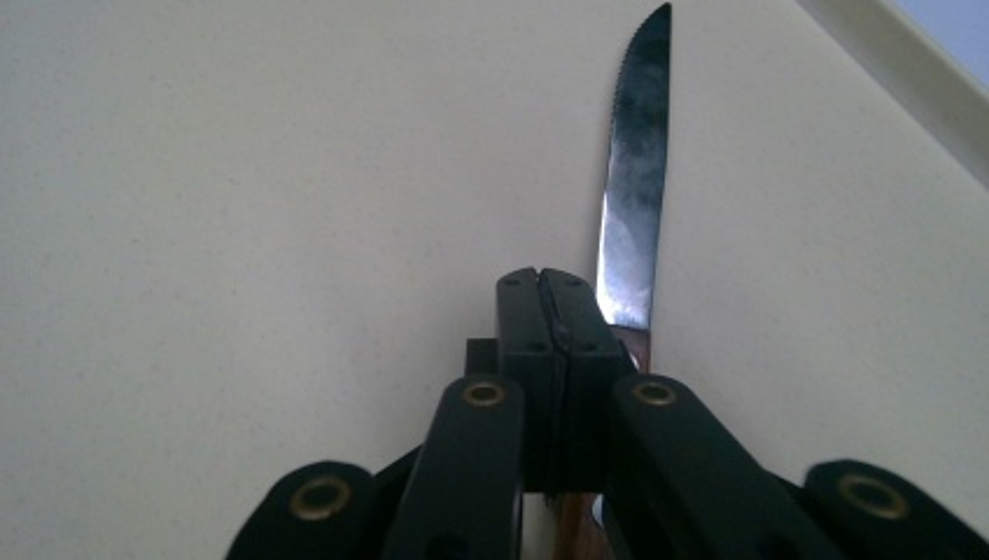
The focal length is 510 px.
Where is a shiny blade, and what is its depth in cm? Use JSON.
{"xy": [640, 120], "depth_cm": 13.7}
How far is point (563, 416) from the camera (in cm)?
7.5
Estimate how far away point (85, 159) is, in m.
0.121
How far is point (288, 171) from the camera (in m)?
0.124
